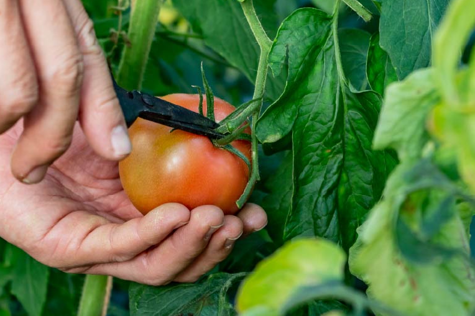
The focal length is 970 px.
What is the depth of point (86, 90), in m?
0.453
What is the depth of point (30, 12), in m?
0.435
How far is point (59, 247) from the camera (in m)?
0.585
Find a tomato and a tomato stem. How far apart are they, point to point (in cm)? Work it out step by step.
Tomato: pixel (183, 164), depth: about 53.6 cm
Tomato stem: pixel (258, 85), depth: about 54.5 cm
Gap in the image plane: about 6.1 cm
Depth gap = 54.5 - 53.6 = 0.9 cm
Straight-line distance = sqrt(gap in the image plane^2 + depth gap^2) = sqrt(6.1^2 + 0.9^2) = 6.2 cm
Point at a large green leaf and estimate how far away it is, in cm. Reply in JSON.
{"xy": [322, 133], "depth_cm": 54.3}
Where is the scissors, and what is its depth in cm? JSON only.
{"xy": [163, 112], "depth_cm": 51.9}
